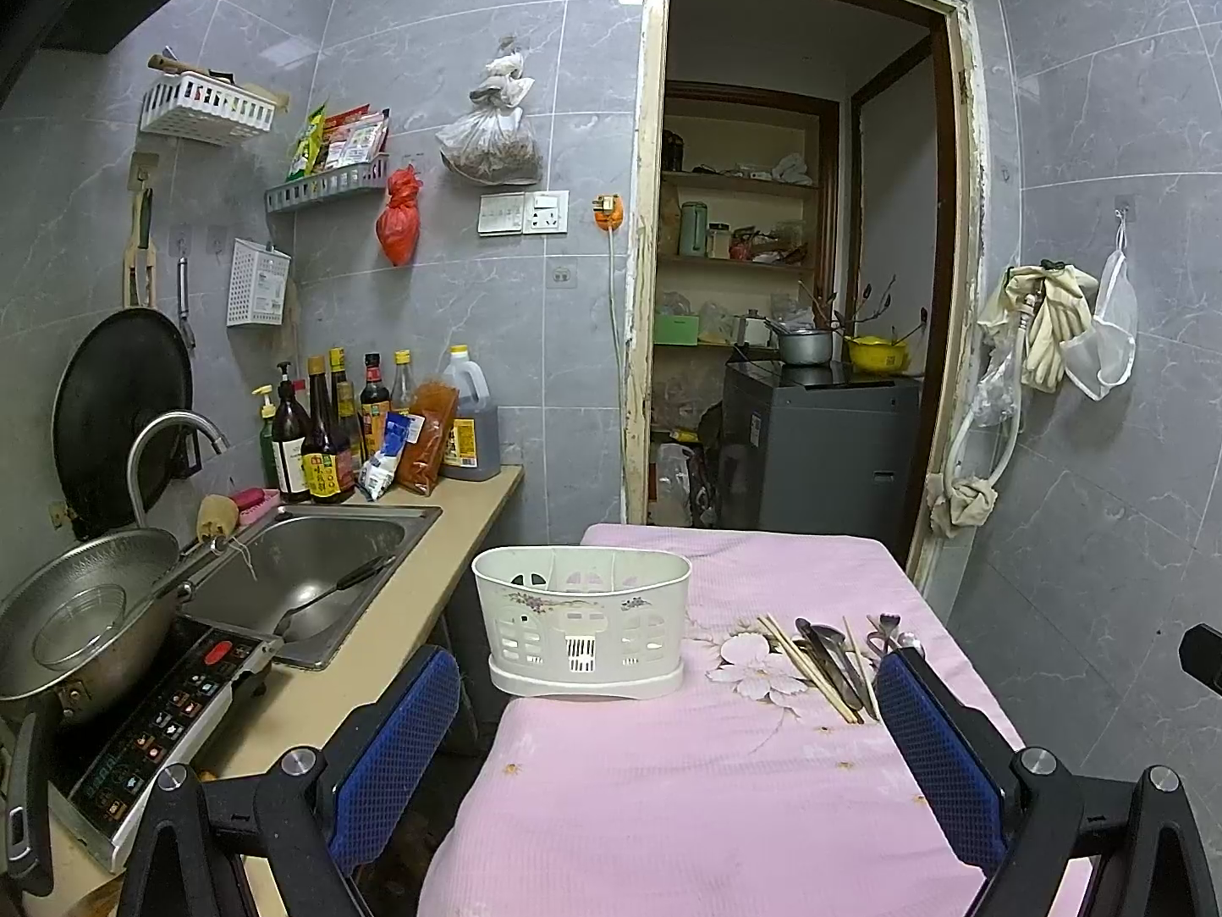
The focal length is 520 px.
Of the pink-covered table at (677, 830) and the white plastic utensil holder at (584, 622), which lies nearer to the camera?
The pink-covered table
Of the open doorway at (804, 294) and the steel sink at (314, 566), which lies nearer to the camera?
The steel sink
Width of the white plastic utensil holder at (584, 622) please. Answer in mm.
177 millimeters
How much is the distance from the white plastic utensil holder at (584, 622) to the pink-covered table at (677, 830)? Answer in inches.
7.2 inches
